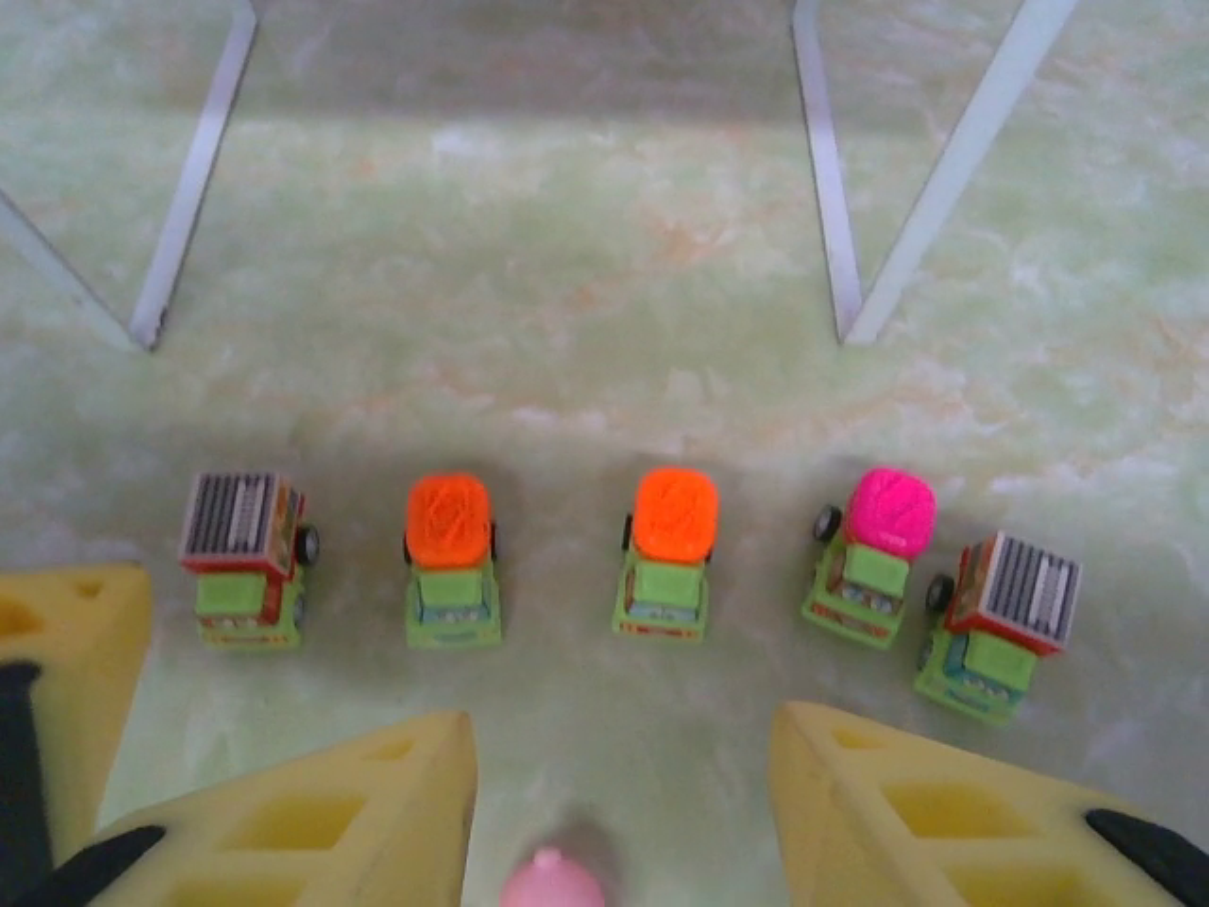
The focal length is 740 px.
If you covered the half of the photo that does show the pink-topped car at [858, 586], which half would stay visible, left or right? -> Left.
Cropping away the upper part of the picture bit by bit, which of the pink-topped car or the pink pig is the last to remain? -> The pink pig.
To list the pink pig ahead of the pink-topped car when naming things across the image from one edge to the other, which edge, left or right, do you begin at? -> Left.
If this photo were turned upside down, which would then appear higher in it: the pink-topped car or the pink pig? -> The pink pig.
